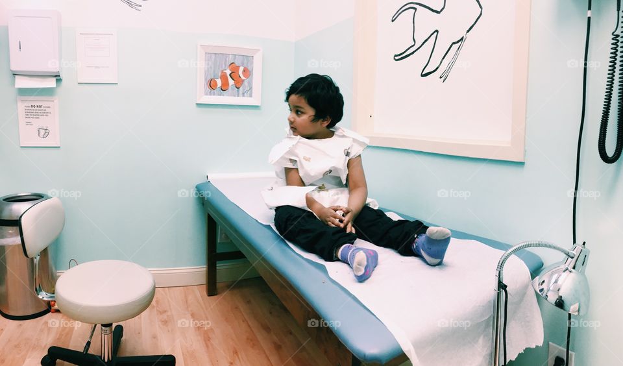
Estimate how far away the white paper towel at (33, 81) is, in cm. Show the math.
Opposite edges: (14, 81), (56, 81)
Physical size ≈ 21.7 cm
Size in pixels = 56 − 14 = 42 px
Focal length ≈ 400 px
Depth = focal length × physical size / size in pixels = 400 × 21.7 / 42 = 206.7 cm
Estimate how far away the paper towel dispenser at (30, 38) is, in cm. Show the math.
Opposite edges: (35, 10), (35, 75)
Physical size ≈ 33.3 cm
Size in pixels = 75 − 10 = 65 px
Depth = focal length × physical size / size in pixels = 400 × 33.3 / 65 = 204.9 cm
